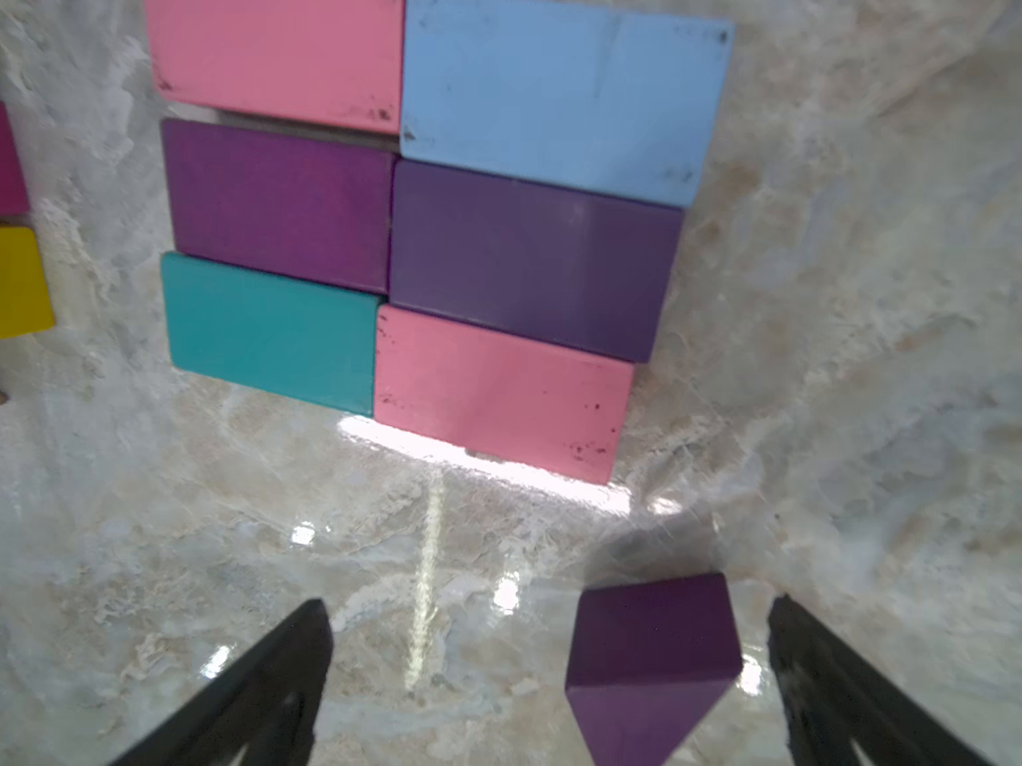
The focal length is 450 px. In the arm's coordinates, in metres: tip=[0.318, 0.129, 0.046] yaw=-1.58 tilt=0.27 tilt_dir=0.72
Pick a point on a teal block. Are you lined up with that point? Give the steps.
Teal block: at (263, 330)
Going straight down, the gripper lands at: (581, 523)
Offset right in the image ≈ -0.081 m
Offset up in the image ≈ 0.052 m
Image right, in the arm's axes = (cos(yaw), sin(yaw)) = (cos(-1.58), sin(-1.58)) = (-0.009, -1.000)
Image up, in the arm's axes = (-sin(yaw), cos(yaw)) = (1.000, -0.009)
Move = offset right · image right + offset up · image up = -0.081 · (-0.009, -1.000) + 0.052 · (1.000, -0.009) = (0.053, 0.081) m
New position = tip + move = (0.318, 0.129) + (0.053, 0.081) = (0.371, 0.210) m
Length of the move = √(0.053² + 0.081²) = 0.097 m
Lined up (within 0.02 m)? 0.097 ≥ 0.02, so no
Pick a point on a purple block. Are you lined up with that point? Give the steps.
Purple block: at (281, 204)
Going straight down, the gripper lands at: (581, 523)
Offset right in the image ≈ -0.070 m
Offset up in the image ≈ 0.081 m
Image right, in the arm's axes = (cos(yaw), sin(yaw)) = (cos(-1.58), sin(-1.58)) = (-0.009, -1.000)
Image up, in the arm's axes = (-sin(yaw), cos(yaw)) = (1.000, -0.009)
Move = offset right · image right + offset up · image up = -0.070 · (-0.009, -1.000) + 0.081 · (1.000, -0.009) = (0.082, 0.069) m
New position = tip + move = (0.318, 0.129) + (0.082, 0.069) = (0.400, 0.198) m
Length of the move = √(0.082² + 0.069²) = 0.107 m
Lined up (within 0.02 m)? 0.107 ≥ 0.02, so no
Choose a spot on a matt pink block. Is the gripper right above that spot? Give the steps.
Matt pink block: at (281, 44)
Going straight down, the gripper lands at: (581, 523)
Offset right in the image ≈ -0.063 m
Offset up in the image ≈ 0.110 m
Image right, in the arm's axes = (cos(yaw), sin(yaw)) = (cos(-1.58), sin(-1.58)) = (-0.009, -1.000)
Image up, in the arm's axes = (-sin(yaw), cos(yaw)) = (1.000, -0.009)
Move = offset right · image right + offset up · image up = -0.063 · (-0.009, -1.000) + 0.110 · (1.000, -0.009) = (0.111, 0.062) m
New position = tip + move = (0.318, 0.129) + (0.111, 0.062) = (0.429, 0.191) m
Length of the move = √(0.111² + 0.062²) = 0.127 m
Lined up (within 0.02 m)? 0.127 ≥ 0.02, so no
